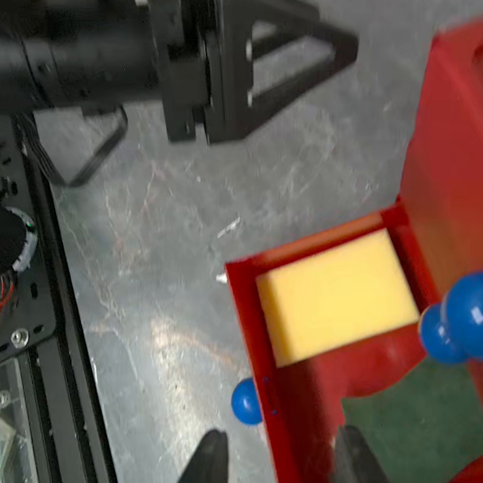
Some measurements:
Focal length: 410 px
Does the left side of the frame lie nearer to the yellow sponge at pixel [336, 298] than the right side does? no
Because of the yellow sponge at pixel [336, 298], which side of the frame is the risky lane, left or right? right
